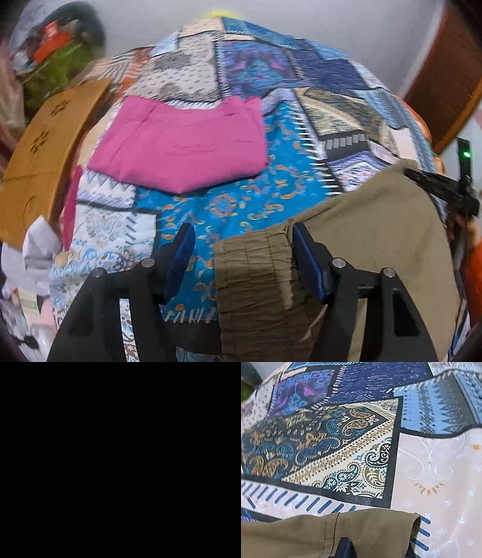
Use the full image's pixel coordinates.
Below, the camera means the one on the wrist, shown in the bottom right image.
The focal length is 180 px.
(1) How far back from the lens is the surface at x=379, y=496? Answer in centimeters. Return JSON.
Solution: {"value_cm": 14.8}
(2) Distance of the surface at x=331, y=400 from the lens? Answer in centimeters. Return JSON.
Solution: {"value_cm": 34.5}
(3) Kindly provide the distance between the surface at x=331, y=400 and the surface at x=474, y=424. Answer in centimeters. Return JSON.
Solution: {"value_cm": 26.1}
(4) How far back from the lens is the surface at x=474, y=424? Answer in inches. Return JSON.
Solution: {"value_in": 6.6}
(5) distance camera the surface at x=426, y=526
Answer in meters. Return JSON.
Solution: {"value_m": 0.122}
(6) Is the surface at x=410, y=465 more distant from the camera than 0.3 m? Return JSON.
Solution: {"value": false}
